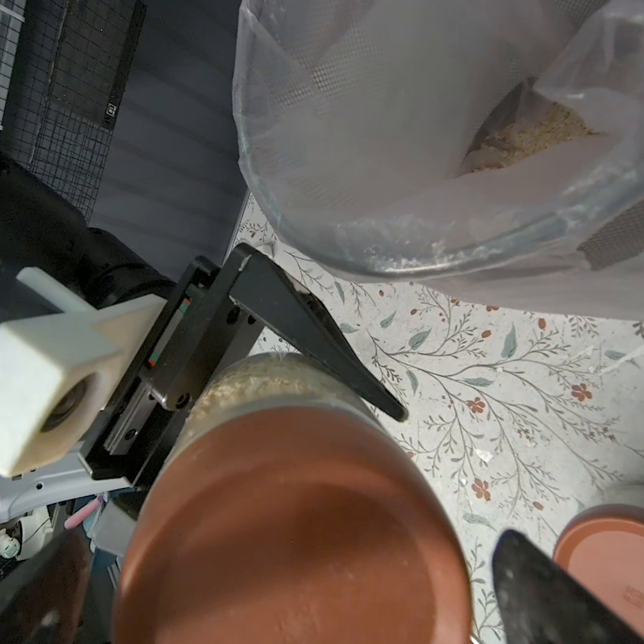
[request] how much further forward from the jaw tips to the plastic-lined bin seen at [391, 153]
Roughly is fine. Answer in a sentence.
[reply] Projected onto the approach axis, the distance from the fingertips to the plastic-lined bin seen at [391, 153] comes to 28 cm.
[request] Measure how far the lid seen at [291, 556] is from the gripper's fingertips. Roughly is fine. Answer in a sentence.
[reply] The gap between the jaw tips and the lid seen at [291, 556] is about 1 cm.
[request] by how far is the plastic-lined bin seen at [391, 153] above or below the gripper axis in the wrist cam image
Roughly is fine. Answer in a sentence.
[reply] Aligning the fingers with the plastic-lined bin seen at [391, 153], as seen in the wrist camera, takes a vertical move of 6 cm up.
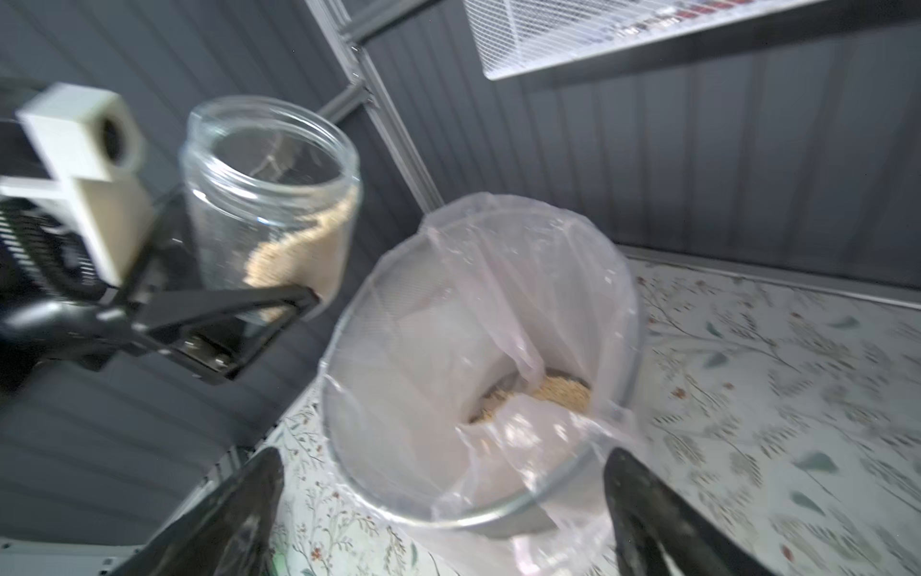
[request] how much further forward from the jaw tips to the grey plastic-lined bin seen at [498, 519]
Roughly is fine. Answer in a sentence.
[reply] Projected onto the approach axis, the distance from the fingertips to the grey plastic-lined bin seen at [498, 519] comes to 3 cm.
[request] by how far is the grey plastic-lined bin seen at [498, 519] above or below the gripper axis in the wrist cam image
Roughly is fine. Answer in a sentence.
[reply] Aligning the fingers with the grey plastic-lined bin seen at [498, 519], as seen in the wrist camera, takes a vertical move of 9 cm down.
